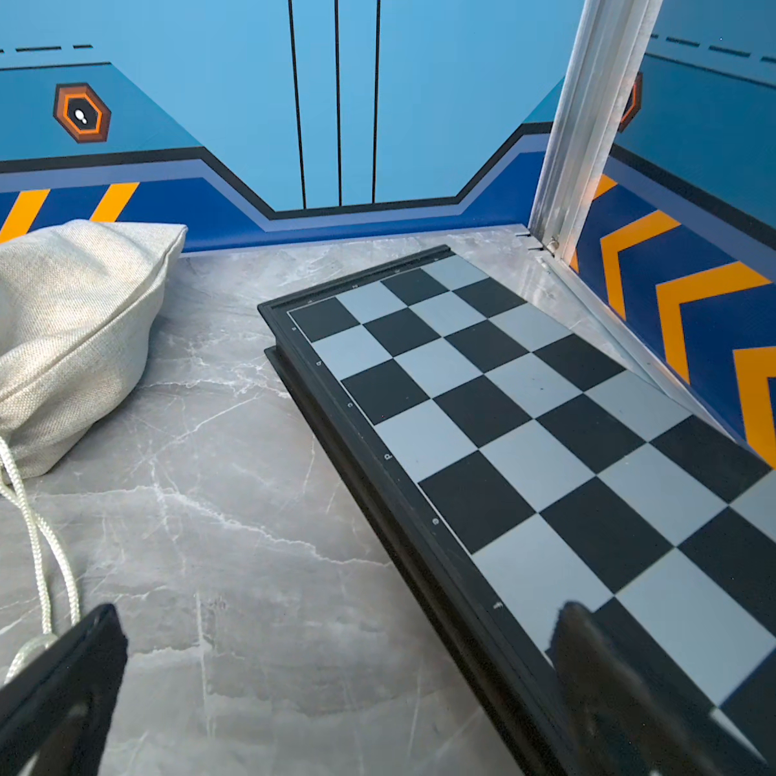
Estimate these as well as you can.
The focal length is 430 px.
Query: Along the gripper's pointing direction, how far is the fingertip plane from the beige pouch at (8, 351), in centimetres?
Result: ~13.1 centimetres
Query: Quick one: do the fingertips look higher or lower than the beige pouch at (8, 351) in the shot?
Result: lower
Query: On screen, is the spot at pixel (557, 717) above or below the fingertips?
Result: below
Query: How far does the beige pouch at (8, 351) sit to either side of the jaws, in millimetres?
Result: left by 162 millimetres
